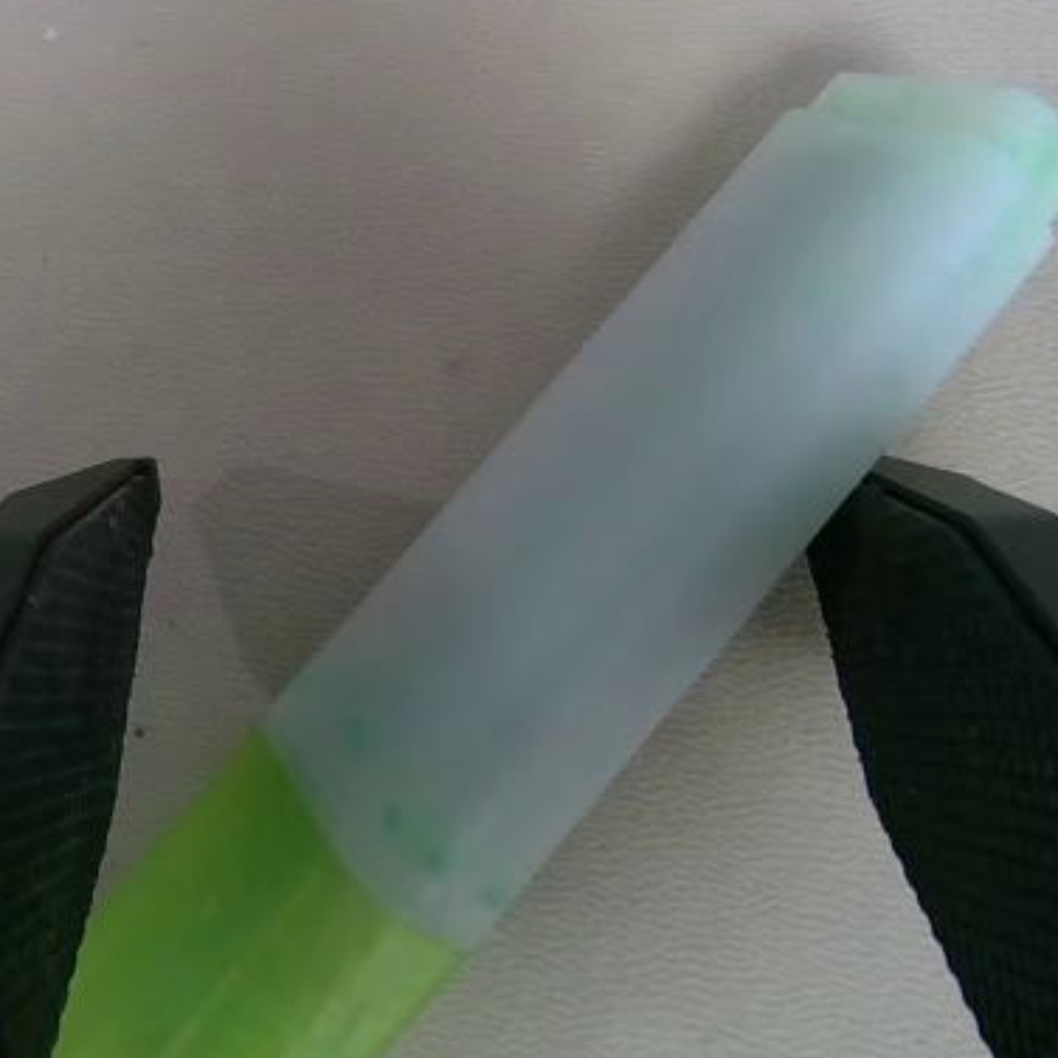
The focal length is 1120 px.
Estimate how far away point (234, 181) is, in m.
0.11
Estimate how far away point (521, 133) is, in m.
0.11
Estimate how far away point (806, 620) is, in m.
0.10
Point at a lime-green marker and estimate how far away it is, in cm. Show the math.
Pixel: (628, 558)
Endpoints: (452, 499), (679, 696)
Size in the image = √((679 - 452)² + (696 - 499)²) = 301 px
True size ≈ 2.4 cm
Depth = focal length × true size / size in the image = 1120 × 2.4 / 301 = 8.9 cm
